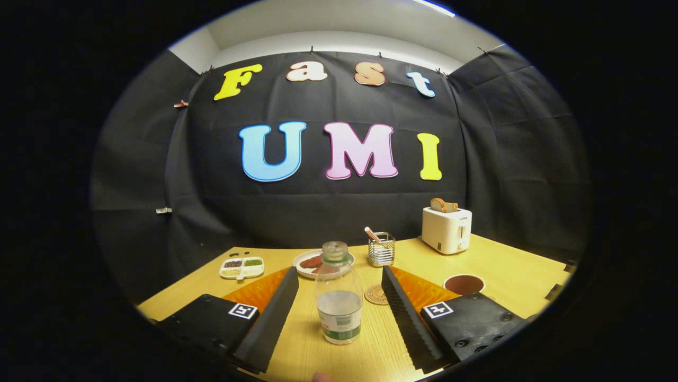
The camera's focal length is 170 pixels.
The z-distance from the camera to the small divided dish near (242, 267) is 0.44 m.
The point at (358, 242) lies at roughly 0.76 m from the camera.
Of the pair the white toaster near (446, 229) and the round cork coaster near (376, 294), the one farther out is the white toaster.
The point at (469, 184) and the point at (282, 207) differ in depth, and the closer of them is the point at (282, 207).
